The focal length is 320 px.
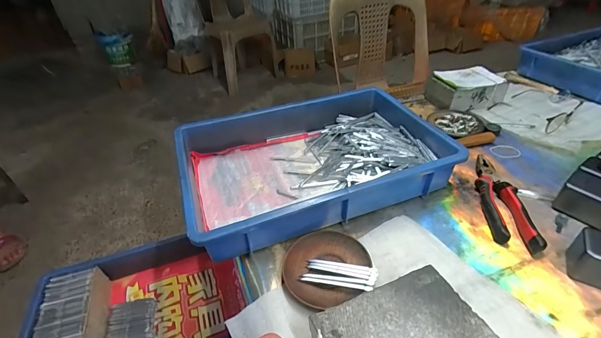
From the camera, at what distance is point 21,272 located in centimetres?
113.2

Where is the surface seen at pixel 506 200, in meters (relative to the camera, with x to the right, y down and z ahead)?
(0.326, 0.050, 0.507)

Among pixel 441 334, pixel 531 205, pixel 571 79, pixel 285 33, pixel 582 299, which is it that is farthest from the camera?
pixel 285 33

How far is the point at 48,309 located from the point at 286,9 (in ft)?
6.135

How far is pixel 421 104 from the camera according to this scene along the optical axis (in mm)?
782

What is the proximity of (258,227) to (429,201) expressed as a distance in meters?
0.289

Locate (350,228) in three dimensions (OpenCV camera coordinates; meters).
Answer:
(0.076, 0.091, 0.489)

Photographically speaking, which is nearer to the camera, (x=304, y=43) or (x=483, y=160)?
(x=483, y=160)

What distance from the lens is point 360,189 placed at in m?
0.449

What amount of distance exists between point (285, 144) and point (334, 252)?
0.281 metres

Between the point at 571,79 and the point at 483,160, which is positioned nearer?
the point at 483,160

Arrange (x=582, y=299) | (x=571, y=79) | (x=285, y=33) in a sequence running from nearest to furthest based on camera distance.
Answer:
(x=582, y=299) → (x=571, y=79) → (x=285, y=33)

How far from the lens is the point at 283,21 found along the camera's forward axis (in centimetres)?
197.4

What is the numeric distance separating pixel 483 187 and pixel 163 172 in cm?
142.5

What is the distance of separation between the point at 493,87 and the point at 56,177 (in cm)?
188.6

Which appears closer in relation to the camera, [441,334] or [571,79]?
[441,334]

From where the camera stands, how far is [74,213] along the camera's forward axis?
132.4 centimetres

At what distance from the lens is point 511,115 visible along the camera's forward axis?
719mm

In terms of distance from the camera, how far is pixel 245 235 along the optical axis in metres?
0.419

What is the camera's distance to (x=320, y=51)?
2.161 metres

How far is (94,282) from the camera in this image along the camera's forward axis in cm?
69.9

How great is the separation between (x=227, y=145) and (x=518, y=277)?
527 mm

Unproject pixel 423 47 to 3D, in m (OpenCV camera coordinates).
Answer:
(0.434, -0.432, 1.133)
